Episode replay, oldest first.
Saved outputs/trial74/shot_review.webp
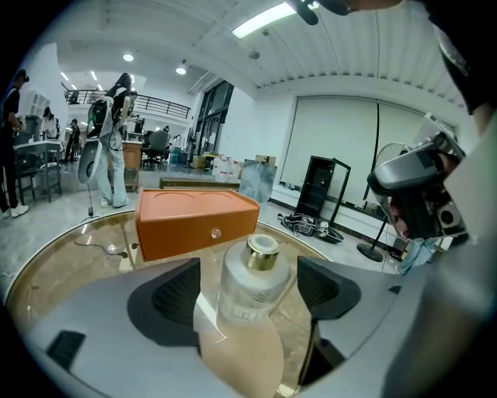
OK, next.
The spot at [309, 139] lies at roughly 2.15 meters from the camera.
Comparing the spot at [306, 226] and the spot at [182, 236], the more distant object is the spot at [306, 226].
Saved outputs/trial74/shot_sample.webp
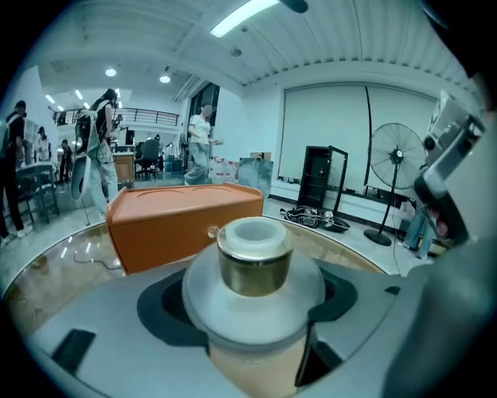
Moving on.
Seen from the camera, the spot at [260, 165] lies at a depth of 2.08 meters.
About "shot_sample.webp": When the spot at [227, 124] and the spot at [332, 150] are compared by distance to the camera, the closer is the spot at [332, 150].
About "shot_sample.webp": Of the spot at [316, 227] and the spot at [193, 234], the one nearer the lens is the spot at [193, 234].
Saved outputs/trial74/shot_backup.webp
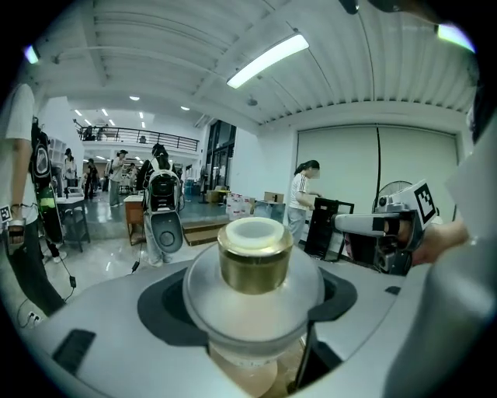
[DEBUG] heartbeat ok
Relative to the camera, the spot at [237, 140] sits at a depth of 4.03 meters.
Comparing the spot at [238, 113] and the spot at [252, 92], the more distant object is the spot at [238, 113].
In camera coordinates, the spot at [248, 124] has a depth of 2.90 meters.
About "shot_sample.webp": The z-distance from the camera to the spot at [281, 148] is 2.46 meters.
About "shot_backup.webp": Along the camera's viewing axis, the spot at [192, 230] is 2.11 meters out.
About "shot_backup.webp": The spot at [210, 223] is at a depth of 2.47 meters.
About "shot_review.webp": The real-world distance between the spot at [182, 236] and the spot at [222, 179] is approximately 2.61 meters.
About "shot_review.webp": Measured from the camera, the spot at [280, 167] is 2.53 meters away.
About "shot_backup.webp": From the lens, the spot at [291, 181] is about 2.65 meters away.
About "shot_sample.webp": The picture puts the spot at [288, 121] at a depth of 2.23 meters.
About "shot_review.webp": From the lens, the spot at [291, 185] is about 2.43 meters away.
